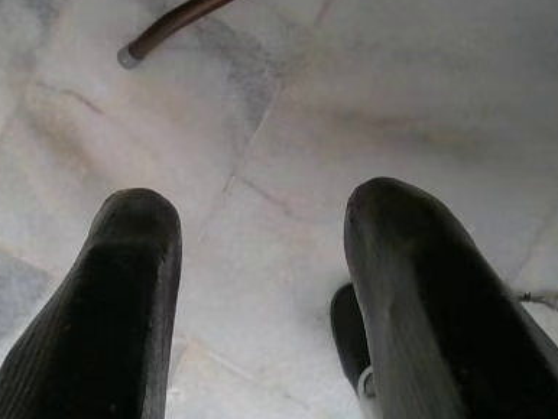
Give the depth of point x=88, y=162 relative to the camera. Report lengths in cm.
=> 69.4 centimeters
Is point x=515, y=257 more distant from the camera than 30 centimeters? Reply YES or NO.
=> YES
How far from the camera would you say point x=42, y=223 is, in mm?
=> 693 millimeters
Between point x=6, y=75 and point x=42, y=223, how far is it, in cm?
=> 18.7 centimeters
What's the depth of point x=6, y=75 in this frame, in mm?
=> 706 millimeters
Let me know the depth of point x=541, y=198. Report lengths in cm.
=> 67.1 centimeters
